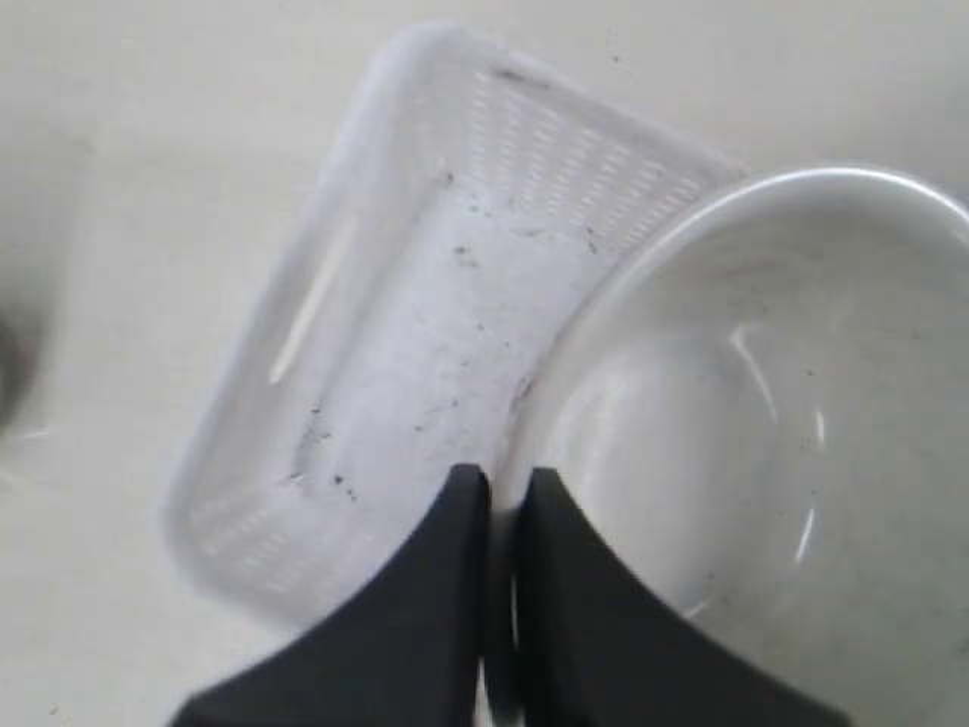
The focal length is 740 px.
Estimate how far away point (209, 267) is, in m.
0.27
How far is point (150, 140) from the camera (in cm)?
27.0
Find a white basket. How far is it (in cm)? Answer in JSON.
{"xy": [482, 193], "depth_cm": 27.4}
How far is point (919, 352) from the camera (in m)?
0.15
